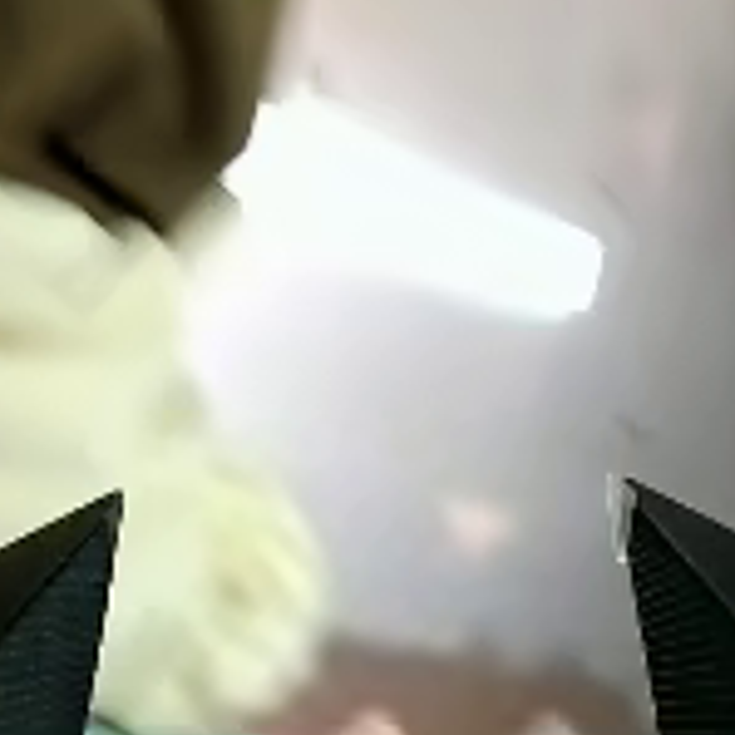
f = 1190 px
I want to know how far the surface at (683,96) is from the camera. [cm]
44.6 centimeters
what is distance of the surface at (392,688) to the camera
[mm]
415 millimeters
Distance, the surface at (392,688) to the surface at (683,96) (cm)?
24.3 centimeters
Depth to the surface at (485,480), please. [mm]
425 millimeters
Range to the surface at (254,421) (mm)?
386 millimeters
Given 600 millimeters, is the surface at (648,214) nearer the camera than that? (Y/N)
Y
